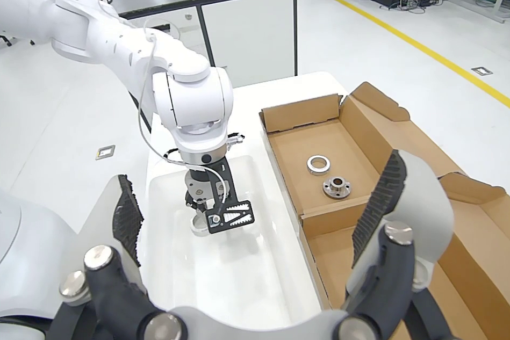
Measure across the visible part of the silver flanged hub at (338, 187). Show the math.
Physical size ≈ 5.6 cm
Edges: (323, 187), (350, 187)
Size in the image = 350 − 323 = 27 px
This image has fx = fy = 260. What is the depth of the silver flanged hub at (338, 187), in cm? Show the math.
Depth = focal length × physical size / size in the image = 260 × 5.6 / 27 = 53.9 cm
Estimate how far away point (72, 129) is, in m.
2.012
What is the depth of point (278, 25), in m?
1.024
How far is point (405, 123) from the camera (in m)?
0.760
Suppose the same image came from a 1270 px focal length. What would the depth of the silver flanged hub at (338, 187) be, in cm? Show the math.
Depth = focal length × physical size / size in the image = 1270 × 5.6 / 27 = 263.4 cm
